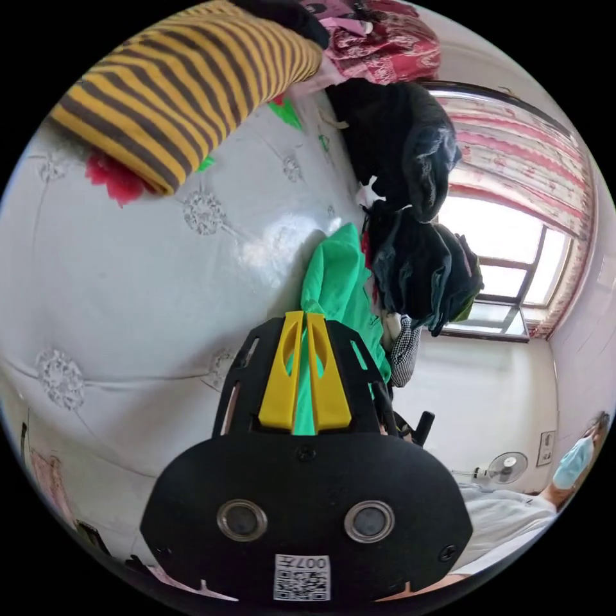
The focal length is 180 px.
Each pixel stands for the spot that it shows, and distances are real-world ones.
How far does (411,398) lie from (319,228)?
2716 millimetres

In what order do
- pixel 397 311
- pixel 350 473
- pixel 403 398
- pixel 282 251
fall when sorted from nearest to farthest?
1. pixel 350 473
2. pixel 282 251
3. pixel 397 311
4. pixel 403 398

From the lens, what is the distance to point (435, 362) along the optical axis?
2256 millimetres

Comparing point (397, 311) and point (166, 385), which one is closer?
point (166, 385)

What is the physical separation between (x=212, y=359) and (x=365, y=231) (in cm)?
58.6

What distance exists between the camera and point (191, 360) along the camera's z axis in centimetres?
12.7

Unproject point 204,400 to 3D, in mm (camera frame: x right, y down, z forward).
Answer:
(-94, 76, 135)

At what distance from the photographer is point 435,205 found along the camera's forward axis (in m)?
0.450

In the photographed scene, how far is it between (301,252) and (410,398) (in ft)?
8.948

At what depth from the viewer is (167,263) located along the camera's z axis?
4.21 inches

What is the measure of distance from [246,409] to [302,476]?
0.035 m

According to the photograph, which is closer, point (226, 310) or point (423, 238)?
point (226, 310)

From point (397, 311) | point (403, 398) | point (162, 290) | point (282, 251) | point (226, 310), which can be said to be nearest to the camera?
point (162, 290)

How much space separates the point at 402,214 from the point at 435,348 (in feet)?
8.195

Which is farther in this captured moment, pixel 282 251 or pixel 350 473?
pixel 282 251

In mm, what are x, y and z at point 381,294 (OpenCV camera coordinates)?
(332, -93, 799)

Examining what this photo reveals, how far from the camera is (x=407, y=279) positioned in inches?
24.60

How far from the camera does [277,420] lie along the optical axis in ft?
0.200

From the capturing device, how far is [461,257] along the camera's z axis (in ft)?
1.665

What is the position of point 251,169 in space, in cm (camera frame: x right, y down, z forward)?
(-6.6, -16.3, 15.9)

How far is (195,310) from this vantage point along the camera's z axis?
0.429ft

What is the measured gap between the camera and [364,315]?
0.550 metres

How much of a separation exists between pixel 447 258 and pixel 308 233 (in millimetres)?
525
